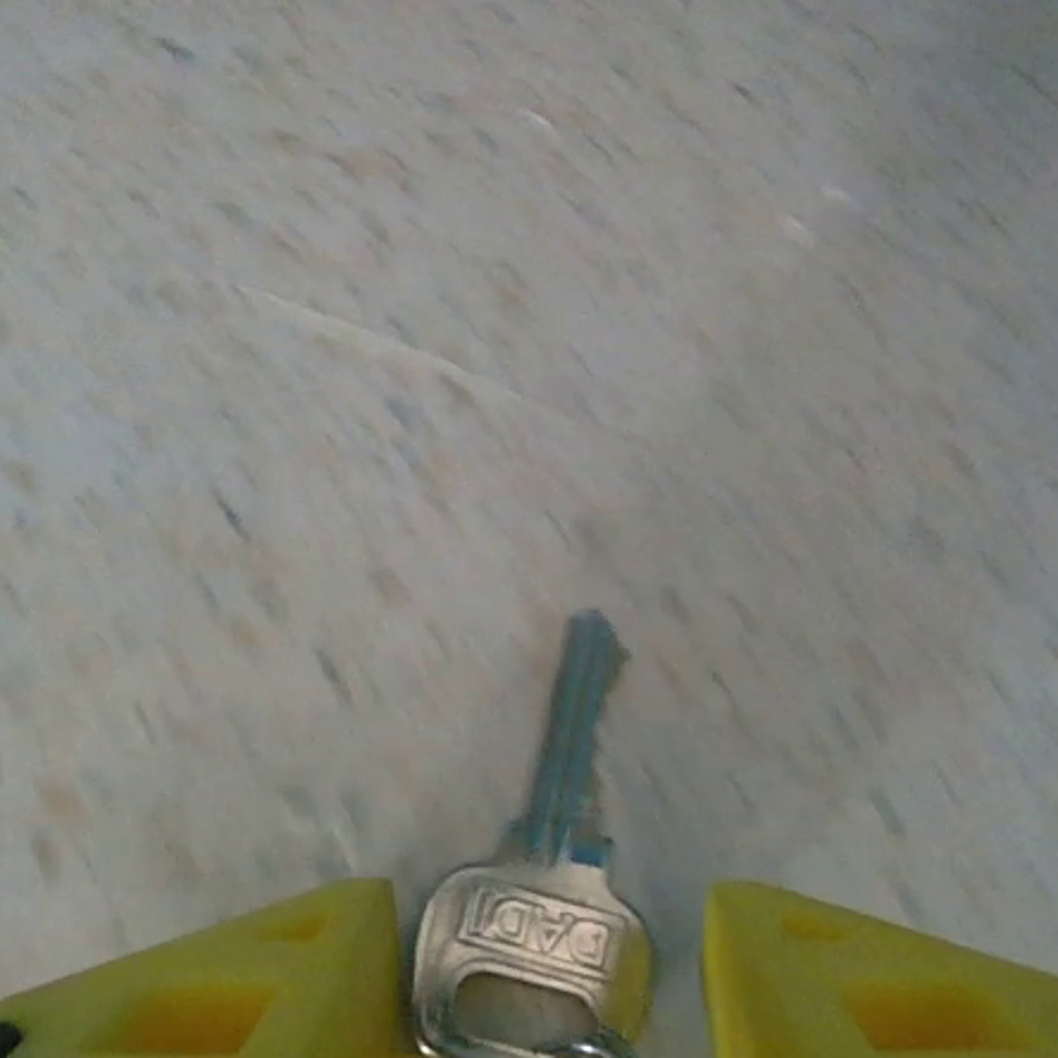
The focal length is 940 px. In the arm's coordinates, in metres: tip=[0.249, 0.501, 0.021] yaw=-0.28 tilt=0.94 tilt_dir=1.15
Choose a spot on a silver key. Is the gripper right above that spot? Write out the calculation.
Silver key: at (537, 916)
Spot straight below the gripper: (534, 937)
Offset right in the image ≈ 0.000 m
Offset up in the image ≈ 0.002 m
Image right, in the arm's axes = (cos(yaw), sin(yaw)) = (cos(-0.28), sin(-0.28)) = (0.961, -0.276)
Image up, in the arm's axes = (-sin(yaw), cos(yaw)) = (0.276, 0.961)
Move = offset right × image right + offset up × image up = 0.000 × (0.961, -0.276) + 0.002 × (0.276, 0.961) = (0.001, 0.002) m
Target = tip + move = (0.249, 0.501) + (0.001, 0.002) = (0.250, 0.503) m
Distance to move = √(0.001² + 0.002²) = 0.002 m
Lined up (within 0.02 m)? 0.002 < 0.02, so yes
